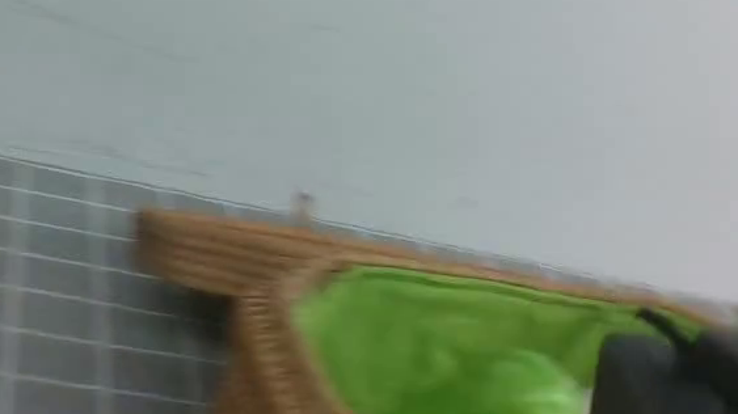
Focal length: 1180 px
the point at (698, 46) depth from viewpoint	0.799 m.
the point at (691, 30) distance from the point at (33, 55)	0.420 m.
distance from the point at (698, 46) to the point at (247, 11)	0.299 m.
